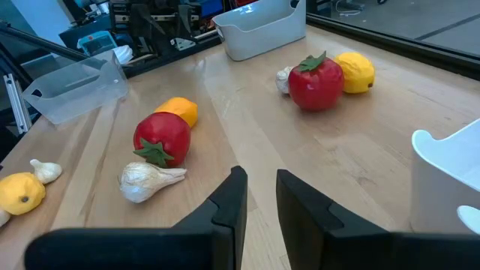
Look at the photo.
<question>To reach the garlic bulb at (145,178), which vertical direction in the picture must the tomato at (162,131) travel?</question>
<answer>down</answer>
<question>Looking at the picture, are the fingertips to the right or to the left of the green calyx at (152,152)?</question>
<answer>right</answer>
<question>Does moving the gripper forward 6.9 cm result in the fingertips passing the garlic bulb?</question>
<answer>no</answer>
<question>From the camera's view, is my hand to the right of the tomato at (162,131)?</question>
<answer>yes</answer>
<question>Need to move the gripper away from the garlic bulb — which way sideways should it go?</question>
<answer>right</answer>
